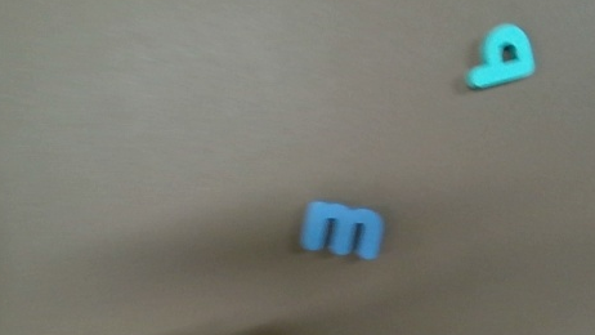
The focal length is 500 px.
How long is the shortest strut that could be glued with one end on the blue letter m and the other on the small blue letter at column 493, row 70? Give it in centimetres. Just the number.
7.5
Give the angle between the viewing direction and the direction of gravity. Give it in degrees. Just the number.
7
